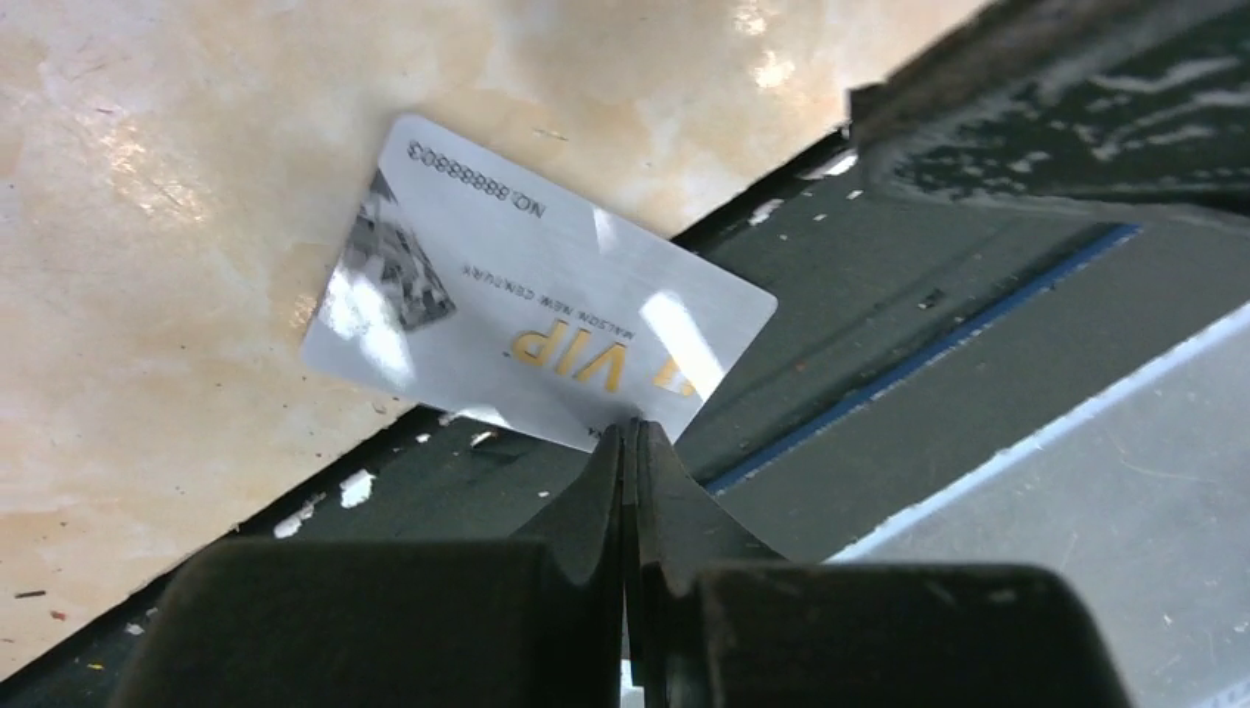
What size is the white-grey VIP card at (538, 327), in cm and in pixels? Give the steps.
True span: about 8.5 cm
Opposite edges: (349, 233), (699, 408)
Apparent span = sqrt((699 - 349)^2 + (408 - 233)^2) = 391 px
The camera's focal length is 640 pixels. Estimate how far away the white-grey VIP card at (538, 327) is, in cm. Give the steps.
Distance from the camera = focal length * true span / apparent span = 640 * 8.5 / 391 = 13.9 cm
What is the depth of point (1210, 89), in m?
0.04
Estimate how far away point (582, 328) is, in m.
0.13
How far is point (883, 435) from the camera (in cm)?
17.4
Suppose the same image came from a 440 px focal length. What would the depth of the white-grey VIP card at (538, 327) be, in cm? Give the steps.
Distance from the camera = focal length * true span / apparent span = 440 * 8.5 / 391 = 9.6 cm
